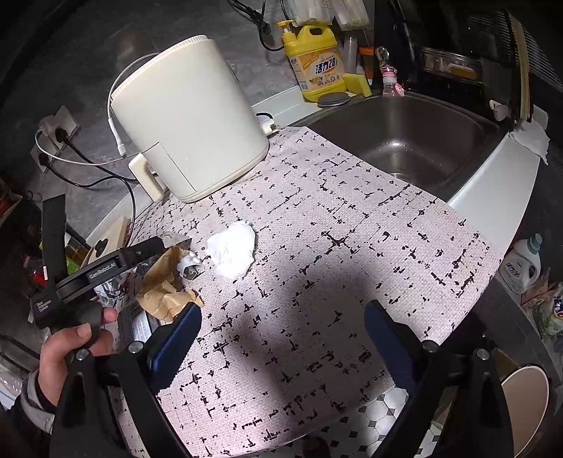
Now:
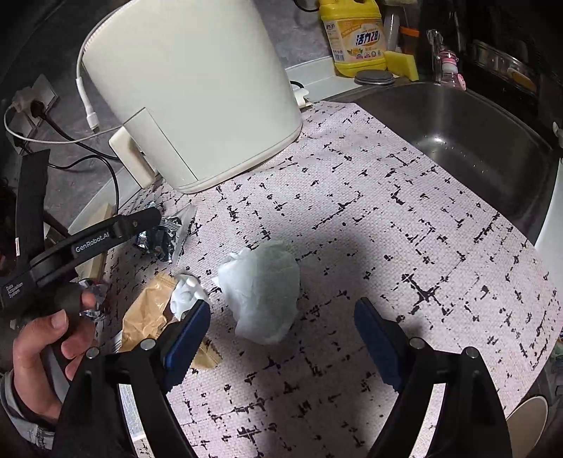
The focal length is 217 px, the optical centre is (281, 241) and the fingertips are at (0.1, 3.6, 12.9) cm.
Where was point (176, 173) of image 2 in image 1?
[181, 188]
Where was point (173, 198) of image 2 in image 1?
[178, 207]
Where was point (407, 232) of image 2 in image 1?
[328, 207]
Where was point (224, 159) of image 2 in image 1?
[213, 176]
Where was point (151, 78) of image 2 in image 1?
[162, 123]
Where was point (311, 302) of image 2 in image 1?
[263, 254]
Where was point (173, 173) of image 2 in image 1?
[179, 188]
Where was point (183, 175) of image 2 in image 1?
[186, 189]
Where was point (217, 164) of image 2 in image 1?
[209, 178]
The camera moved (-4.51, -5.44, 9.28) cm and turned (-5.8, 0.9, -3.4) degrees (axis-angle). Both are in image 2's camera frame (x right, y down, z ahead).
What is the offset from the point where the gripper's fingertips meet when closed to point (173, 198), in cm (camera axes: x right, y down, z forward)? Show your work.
Same point in image 1: (178, 207)
Lens distortion: large, but it has little effect on this depth
With the camera's turn undone = (178, 207) rotated by (5.8, -0.9, 3.4) degrees = (174, 177)
Disparity in y = 177 - 198 = -21 px
Pixels from centre = 177 - 241 = -64 px
Depth = (focal length * move down - pixels from centre * move ahead) / disparity = (217 * (-5.44) - (-64) * 9.28) / (-21) = (-1180.48 - (-593.92)) / (-21) = -586.56 / (-21) = 27.9 cm
Right of the camera ~ -15.5 cm
Down from the camera ~ -6.2 cm
From the fingertips = (right, down, depth) - fingertips = (-15.5, -6.2, 27.9) - (0.1, 3.6, 12.9) = (-15.6, -9.8, 15.0) cm
Would the fingertips close on that exact spot? no
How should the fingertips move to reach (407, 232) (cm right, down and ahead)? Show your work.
Same point in image 1: (328, 207)
Lens distortion: too large to triangulate
Depth by eye ~ 14.8 cm
Right of the camera ~ 9.8 cm
Down from the camera ~ -0.7 cm
From the fingertips = (right, down, depth) - fingertips = (9.8, -0.7, 14.8) - (0.1, 3.6, 12.9) = (9.7, -4.3, 1.9) cm
Would the fingertips close on that exact spot? no
